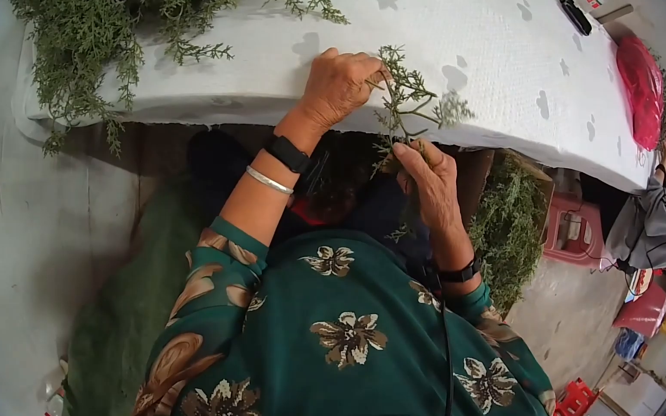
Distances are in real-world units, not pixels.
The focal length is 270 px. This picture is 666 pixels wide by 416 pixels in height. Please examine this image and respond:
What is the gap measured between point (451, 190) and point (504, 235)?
45.2 centimetres

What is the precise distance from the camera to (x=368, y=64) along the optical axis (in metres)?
0.283

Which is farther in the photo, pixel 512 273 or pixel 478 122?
pixel 512 273

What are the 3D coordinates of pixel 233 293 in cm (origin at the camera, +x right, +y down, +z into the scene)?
(-10.4, 9.2, 25.8)

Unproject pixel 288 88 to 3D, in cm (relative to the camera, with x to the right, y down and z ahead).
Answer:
(-6.0, -16.3, 33.1)

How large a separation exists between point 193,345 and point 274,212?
0.619ft

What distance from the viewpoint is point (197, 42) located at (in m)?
0.301

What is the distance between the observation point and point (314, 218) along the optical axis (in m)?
0.884

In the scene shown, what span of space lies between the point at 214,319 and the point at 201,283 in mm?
49

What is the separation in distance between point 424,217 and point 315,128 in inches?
6.69

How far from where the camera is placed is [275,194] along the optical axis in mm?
316

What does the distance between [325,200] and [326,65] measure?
580 millimetres

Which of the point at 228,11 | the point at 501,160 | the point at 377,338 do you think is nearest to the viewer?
the point at 377,338

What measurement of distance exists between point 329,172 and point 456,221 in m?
0.553

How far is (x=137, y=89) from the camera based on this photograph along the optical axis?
303 mm

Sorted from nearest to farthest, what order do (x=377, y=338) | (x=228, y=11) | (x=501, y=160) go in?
(x=377, y=338) < (x=228, y=11) < (x=501, y=160)

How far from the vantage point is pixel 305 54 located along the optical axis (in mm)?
324

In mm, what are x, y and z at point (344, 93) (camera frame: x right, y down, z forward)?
(14, -131, 286)

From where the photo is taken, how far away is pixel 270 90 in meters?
0.330

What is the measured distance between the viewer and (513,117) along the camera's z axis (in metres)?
0.353

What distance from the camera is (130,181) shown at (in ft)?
3.166

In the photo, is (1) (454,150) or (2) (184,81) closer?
(2) (184,81)

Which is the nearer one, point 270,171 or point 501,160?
point 270,171
